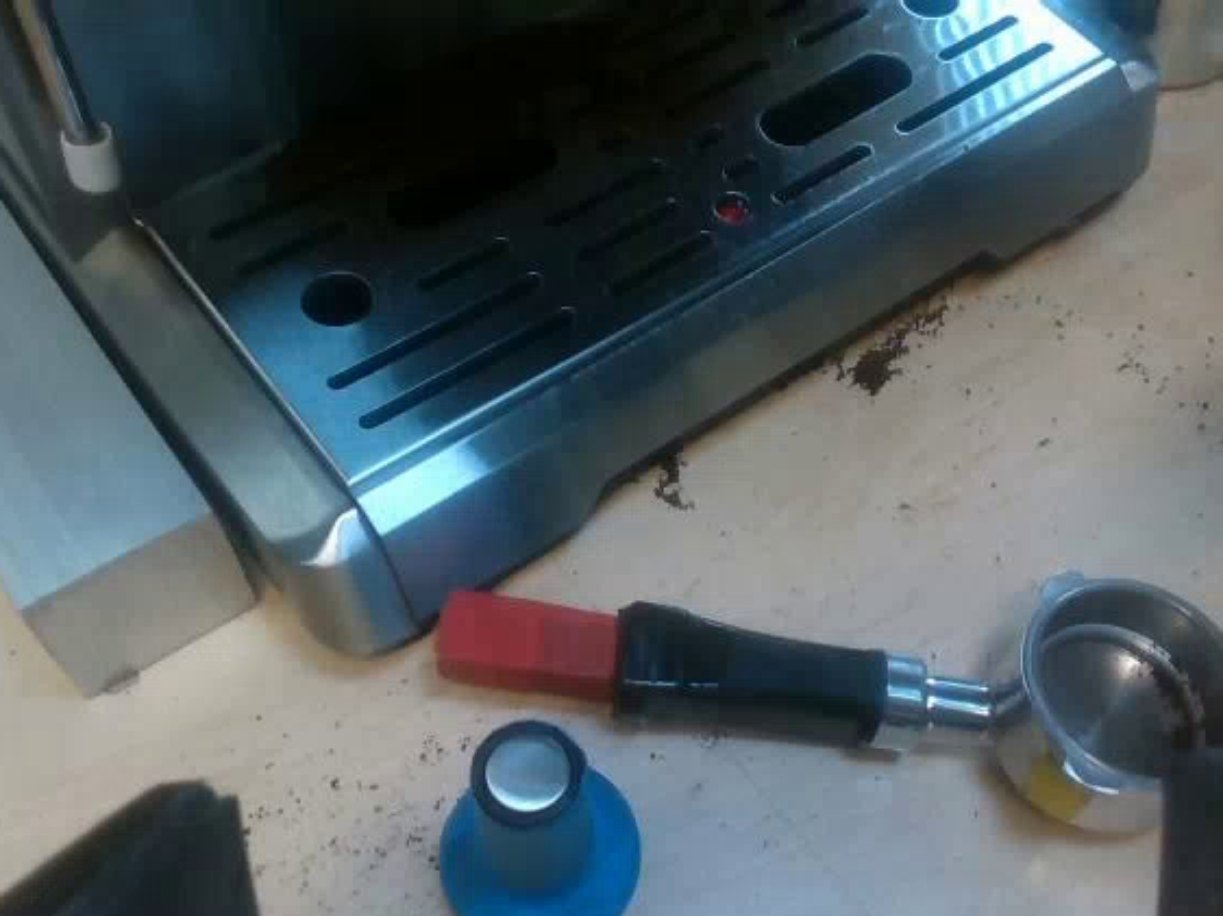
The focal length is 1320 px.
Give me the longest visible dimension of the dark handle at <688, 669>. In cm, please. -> 6.9 centimetres.
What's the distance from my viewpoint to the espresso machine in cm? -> 36.8 centimetres.
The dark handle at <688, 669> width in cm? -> 2.5 centimetres.
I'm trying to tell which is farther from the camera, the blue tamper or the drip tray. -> The drip tray.
